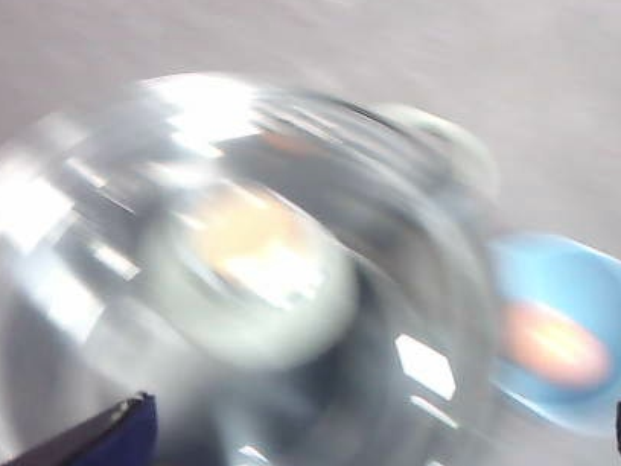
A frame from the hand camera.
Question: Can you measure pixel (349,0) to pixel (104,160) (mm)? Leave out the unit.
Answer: 326

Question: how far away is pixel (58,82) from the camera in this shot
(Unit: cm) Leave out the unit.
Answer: 52.1

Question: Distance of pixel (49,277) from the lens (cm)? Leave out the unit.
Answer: 34.9

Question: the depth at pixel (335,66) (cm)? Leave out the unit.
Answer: 55.7

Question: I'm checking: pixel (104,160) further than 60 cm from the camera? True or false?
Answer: False

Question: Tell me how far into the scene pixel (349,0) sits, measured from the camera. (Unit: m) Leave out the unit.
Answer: 0.595

